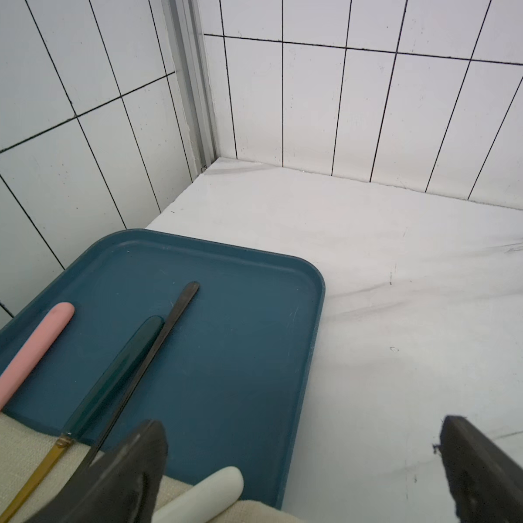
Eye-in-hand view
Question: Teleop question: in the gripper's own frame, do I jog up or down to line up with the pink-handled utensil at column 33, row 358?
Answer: down

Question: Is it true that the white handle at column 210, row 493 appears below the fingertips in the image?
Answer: yes

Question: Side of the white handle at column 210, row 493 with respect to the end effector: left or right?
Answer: left

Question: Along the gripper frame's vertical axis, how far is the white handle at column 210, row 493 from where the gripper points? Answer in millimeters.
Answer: 91 mm down

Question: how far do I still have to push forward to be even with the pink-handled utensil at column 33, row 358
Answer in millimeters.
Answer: about 95 mm

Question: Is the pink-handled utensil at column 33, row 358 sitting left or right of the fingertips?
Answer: left

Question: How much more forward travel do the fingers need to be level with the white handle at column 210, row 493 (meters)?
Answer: about 0.027 m

